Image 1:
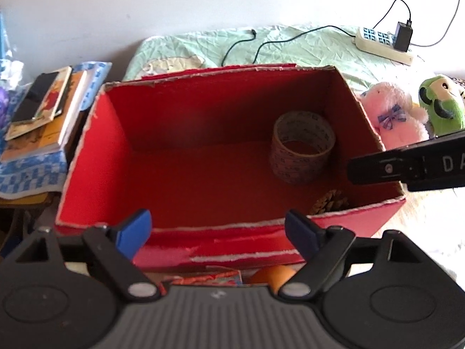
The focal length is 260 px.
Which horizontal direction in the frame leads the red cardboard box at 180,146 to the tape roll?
right
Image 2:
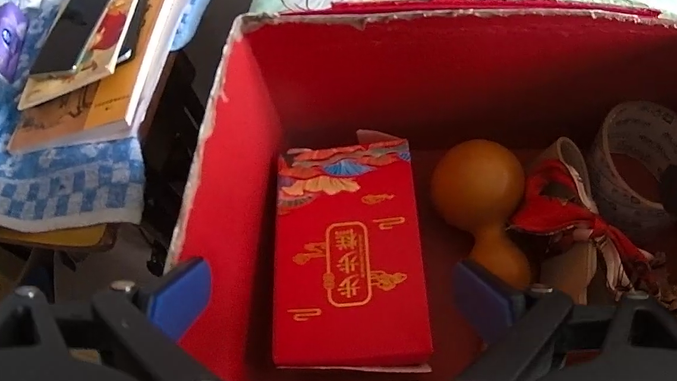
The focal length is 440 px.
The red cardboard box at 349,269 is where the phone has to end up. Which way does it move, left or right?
right
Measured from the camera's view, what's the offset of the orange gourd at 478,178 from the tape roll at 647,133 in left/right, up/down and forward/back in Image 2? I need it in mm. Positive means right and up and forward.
-141, -29, -22
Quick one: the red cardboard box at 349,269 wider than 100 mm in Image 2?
No
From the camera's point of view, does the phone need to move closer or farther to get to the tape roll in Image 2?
closer
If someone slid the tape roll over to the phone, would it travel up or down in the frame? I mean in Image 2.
up
